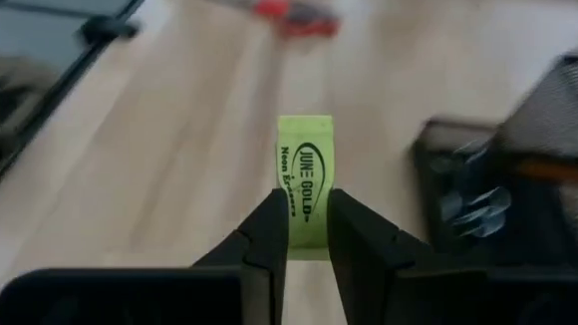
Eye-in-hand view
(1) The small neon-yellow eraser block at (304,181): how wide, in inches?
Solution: 0.6 inches
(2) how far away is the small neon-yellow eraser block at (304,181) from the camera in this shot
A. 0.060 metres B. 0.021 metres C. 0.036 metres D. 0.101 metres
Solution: D
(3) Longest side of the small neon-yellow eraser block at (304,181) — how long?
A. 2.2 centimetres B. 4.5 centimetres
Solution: B
